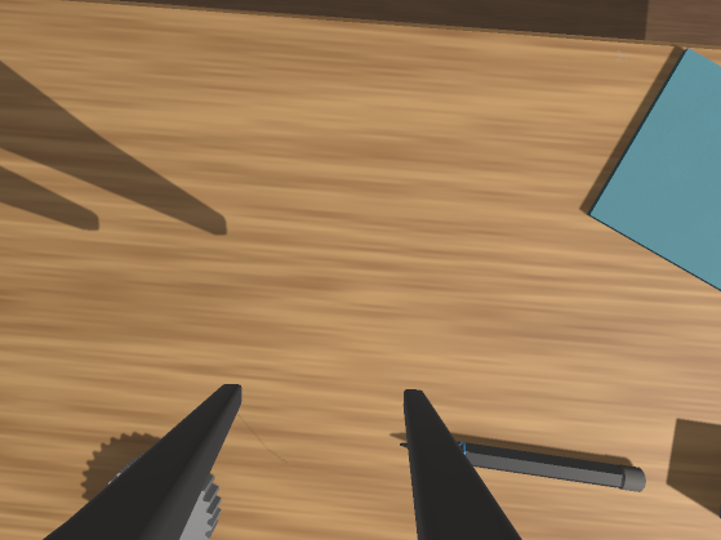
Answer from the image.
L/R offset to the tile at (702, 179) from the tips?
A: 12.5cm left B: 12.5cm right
B
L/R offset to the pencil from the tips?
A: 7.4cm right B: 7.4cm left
A
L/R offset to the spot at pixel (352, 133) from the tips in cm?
0.5cm right.
